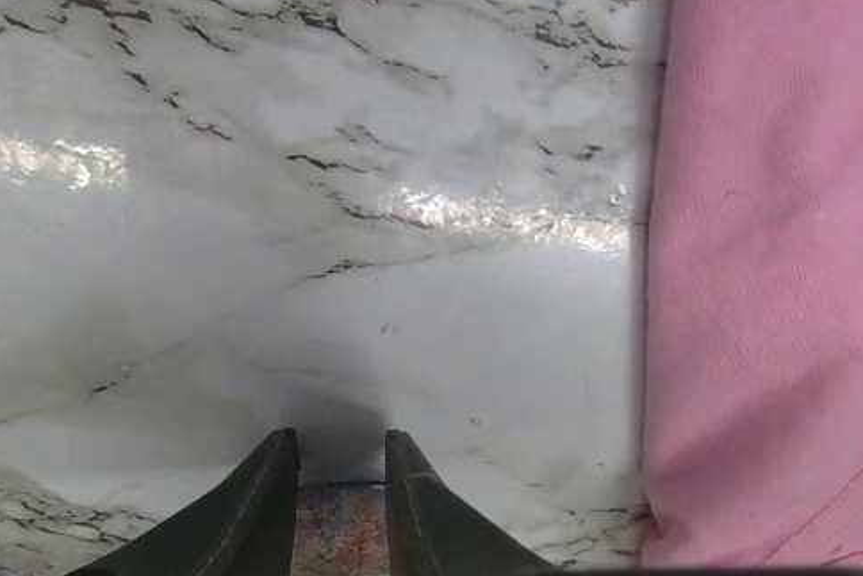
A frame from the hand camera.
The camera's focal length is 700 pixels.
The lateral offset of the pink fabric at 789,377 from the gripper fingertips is 0.09 metres to the right.
